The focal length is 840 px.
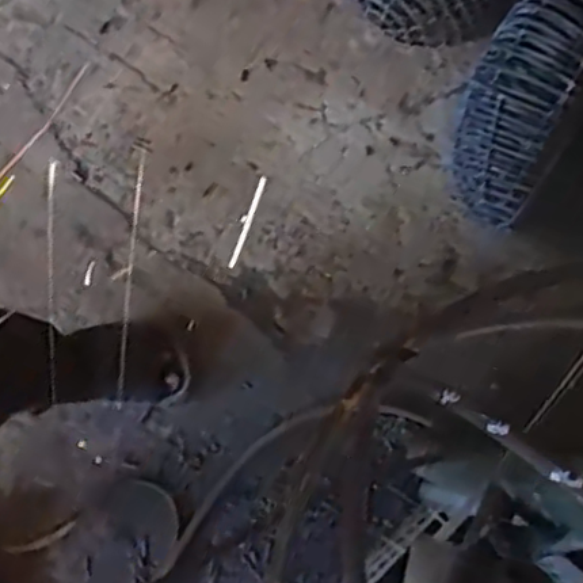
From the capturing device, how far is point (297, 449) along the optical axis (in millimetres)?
1112

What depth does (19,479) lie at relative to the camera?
1.13m

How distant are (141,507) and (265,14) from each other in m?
0.74

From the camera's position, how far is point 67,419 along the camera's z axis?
3.751ft

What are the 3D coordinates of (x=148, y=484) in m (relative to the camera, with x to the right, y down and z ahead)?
(-0.189, 0.255, 1.126)

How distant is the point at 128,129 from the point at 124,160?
4.7 cm

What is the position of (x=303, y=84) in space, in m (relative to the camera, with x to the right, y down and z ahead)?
(0.017, -0.307, 1.232)

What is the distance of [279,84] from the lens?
1230mm

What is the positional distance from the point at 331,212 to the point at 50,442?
1.650 feet

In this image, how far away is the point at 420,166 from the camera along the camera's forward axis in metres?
1.22

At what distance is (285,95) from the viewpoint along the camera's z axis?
1.23m

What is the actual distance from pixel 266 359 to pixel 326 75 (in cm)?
43.7

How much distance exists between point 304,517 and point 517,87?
623 millimetres

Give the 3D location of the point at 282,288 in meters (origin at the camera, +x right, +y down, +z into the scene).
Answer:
(-0.012, -0.005, 1.198)

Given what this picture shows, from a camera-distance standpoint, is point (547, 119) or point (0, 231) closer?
point (547, 119)

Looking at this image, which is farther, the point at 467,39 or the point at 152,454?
the point at 467,39

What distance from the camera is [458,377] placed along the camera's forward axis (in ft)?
3.77

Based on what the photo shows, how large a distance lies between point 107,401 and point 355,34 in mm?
645

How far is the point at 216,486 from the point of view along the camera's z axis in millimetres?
1120

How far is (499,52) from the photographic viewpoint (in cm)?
115.2
